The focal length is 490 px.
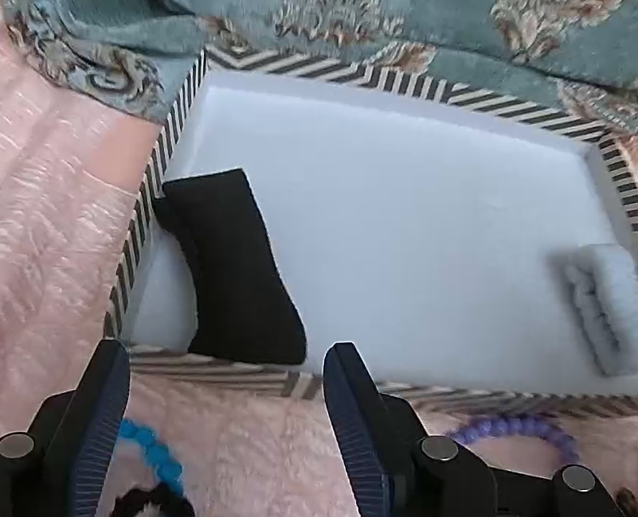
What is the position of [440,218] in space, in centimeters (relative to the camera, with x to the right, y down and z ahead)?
(7.7, -2.4, 30.3)

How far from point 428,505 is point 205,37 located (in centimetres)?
37.3

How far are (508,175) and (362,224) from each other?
131mm

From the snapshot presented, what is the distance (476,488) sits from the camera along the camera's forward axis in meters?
0.071

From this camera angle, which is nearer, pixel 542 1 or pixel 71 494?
pixel 71 494

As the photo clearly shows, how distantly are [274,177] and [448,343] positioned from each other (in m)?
0.142

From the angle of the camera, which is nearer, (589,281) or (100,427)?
(100,427)

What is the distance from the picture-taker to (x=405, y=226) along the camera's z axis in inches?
11.56

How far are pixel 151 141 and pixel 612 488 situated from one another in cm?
35.9

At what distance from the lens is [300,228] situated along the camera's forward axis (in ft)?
0.911

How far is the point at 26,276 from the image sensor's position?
0.219 metres

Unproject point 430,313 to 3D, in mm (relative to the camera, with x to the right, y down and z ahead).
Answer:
(61, 30, 261)

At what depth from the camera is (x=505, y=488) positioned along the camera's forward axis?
0.076 metres

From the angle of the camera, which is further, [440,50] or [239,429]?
[440,50]

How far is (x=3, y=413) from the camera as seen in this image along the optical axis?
0.181 meters

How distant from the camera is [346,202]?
29.6cm

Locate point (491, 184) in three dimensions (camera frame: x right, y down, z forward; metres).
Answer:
(0.123, -0.050, 0.329)

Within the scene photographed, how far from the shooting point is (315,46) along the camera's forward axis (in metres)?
0.359

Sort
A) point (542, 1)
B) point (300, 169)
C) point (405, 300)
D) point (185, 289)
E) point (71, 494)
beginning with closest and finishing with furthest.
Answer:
1. point (71, 494)
2. point (185, 289)
3. point (405, 300)
4. point (300, 169)
5. point (542, 1)

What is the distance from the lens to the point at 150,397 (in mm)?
206

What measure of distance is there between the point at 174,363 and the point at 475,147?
0.870 ft

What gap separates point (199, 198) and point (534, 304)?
0.203 metres

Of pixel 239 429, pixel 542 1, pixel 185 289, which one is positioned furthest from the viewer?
pixel 542 1
